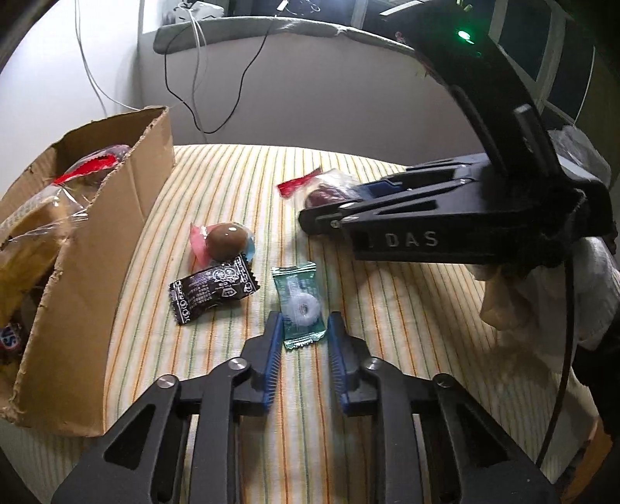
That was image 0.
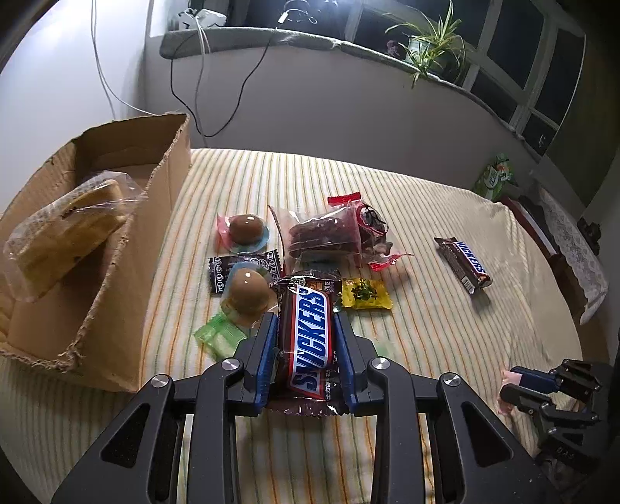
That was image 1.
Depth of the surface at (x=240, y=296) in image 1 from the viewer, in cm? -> Approximately 13.7cm
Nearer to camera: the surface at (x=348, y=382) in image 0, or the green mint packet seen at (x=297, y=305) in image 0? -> The surface at (x=348, y=382) in image 0
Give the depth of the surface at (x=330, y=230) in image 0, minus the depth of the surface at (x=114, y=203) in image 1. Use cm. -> 4.9cm
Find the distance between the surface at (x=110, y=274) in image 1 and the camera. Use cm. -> Approximately 7.6cm
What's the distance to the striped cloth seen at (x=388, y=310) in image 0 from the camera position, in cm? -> Approximately 14.1cm
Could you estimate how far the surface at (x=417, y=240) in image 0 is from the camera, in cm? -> Approximately 7.7cm
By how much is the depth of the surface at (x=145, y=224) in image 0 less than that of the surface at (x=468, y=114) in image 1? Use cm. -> 38.9cm
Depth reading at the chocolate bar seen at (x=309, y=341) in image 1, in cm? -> Approximately 10.3cm
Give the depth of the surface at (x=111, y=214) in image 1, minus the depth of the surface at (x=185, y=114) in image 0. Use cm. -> -35.9cm
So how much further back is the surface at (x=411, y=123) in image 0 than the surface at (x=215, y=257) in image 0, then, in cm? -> Approximately 39.5cm
